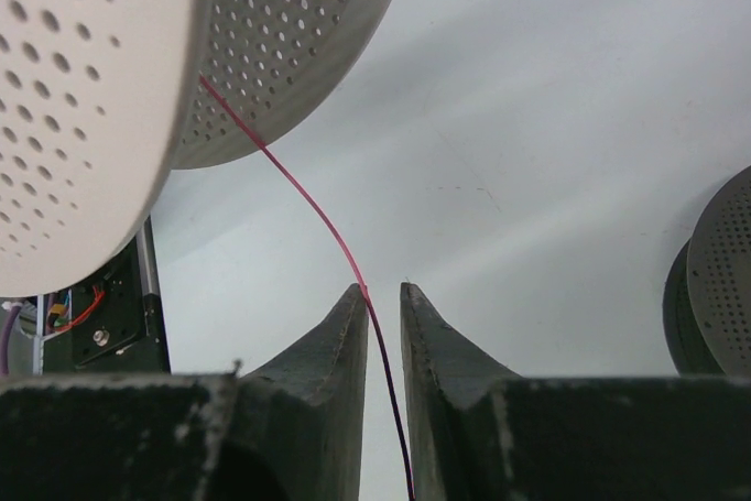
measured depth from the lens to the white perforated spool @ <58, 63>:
5.7cm
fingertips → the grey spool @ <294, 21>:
8.1cm
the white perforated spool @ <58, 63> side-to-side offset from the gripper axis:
left 3.9cm
